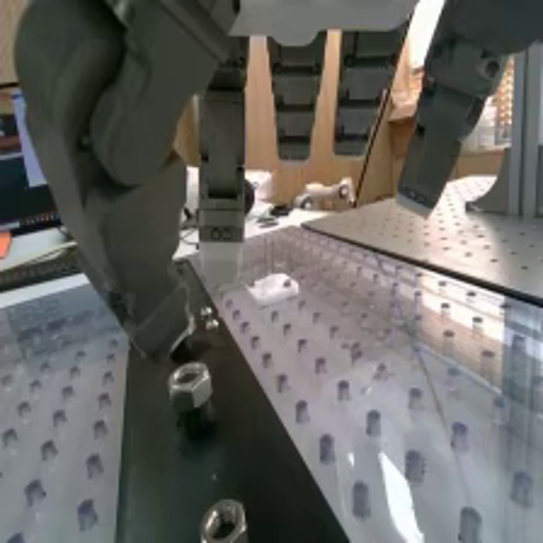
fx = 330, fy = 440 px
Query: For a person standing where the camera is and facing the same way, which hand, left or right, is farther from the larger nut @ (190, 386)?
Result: Right.
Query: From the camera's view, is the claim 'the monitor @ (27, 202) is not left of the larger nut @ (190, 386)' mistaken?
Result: Yes.
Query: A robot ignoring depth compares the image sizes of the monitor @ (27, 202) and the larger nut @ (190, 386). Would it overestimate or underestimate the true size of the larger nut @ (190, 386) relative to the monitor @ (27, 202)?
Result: Overestimate.
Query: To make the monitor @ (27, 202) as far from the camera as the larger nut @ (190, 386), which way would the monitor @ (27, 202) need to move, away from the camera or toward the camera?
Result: Toward the camera.
